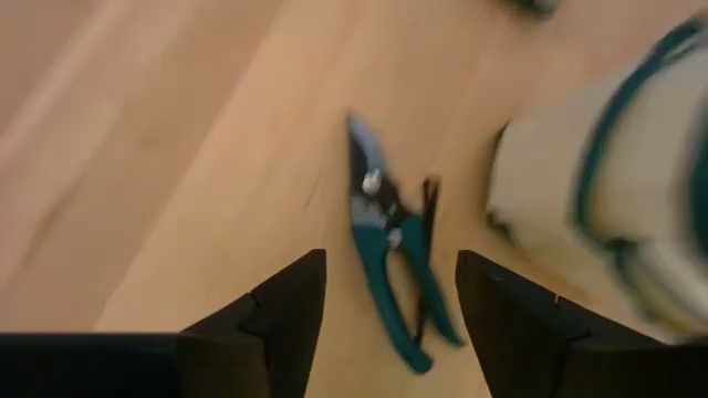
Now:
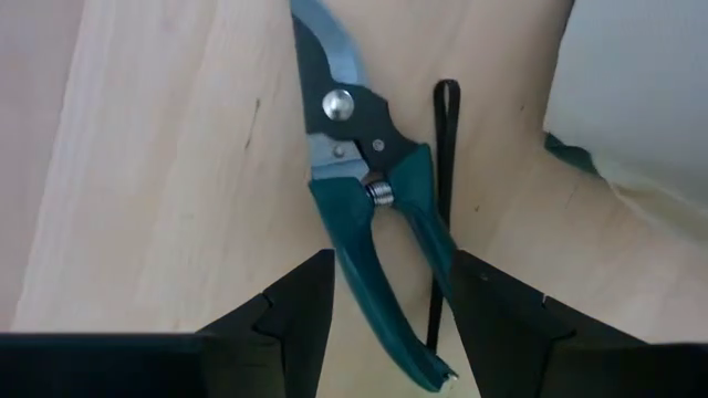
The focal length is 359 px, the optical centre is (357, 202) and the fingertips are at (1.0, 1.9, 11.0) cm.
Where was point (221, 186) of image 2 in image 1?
[284, 230]
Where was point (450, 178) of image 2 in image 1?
[430, 240]
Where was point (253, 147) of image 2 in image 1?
[310, 206]
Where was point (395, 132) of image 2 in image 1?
[401, 205]
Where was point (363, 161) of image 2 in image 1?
[384, 217]
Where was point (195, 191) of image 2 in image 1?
[265, 231]
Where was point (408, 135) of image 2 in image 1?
[408, 209]
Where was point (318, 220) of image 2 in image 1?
[353, 253]
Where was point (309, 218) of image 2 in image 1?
[344, 258]
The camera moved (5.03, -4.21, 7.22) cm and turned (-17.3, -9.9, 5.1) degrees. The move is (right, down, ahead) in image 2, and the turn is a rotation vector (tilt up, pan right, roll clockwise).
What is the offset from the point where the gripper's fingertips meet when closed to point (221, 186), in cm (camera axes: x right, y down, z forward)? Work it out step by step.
Match in image 1: (284, 230)
Lens distortion: small
Corrected for the turn = (284, 230) rotated by (17.3, 9.9, -5.1) degrees = (344, 124)
Shift in x = 344 - 221 = 123 px
Pixels from centre = 344 - 357 = -13 px
Depth = (focal length × move right - pixels from centre × move ahead) / shift = (359 × 5.03 - (-13) × 7.22) / 123 = (1805.77 - (-93.86)) / 123 = 1899.63 / 123 = 15.4 cm
Right of the camera = (x - centre x) × depth / focal length = (221 - 357) × 15.4 / 359 = -5.8 cm
Down from the camera = (y - centre y) × depth / focal length = (186 - 202) × 15.4 / 359 = -0.7 cm
From the fingertips = (right, down, depth) - fingertips = (-5.8, -0.7, 15.4) - (1.0, 1.9, 11.0) = (-6.8, -2.6, 4.4) cm
Between the fingers? no
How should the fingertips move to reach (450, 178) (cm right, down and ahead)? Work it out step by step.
Match in image 1: (430, 240)
Lens distortion: small
Corrected for the turn = (430, 240) rotated by (17.3, 9.9, -5.1) degrees = (498, 119)
Shift in y = 119 - 178 = -59 px
Pixels from centre = 119 - 202 = -83 px
Depth = (focal length × move down - pixels from centre × move ahead) / shift = (359 × (-4.21) - (-83) × 7.22) / (-59) = (-1511.39 - (-599.26)) / (-59) = -912.13 / (-59) = 15.5 cm
Right of the camera = (x - centre x) × depth / focal length = (450 - 357) × 15.5 / 359 = 4.0 cm
Down from the camera = (y - centre y) × depth / focal length = (178 - 202) × 15.5 / 359 = -1.0 cm
From the fingertips = (right, down, depth) - fingertips = (4.0, -1.0, 15.5) - (1.0, 1.9, 11.0) = (3.0, -2.9, 4.5) cm
Between the fingers? no
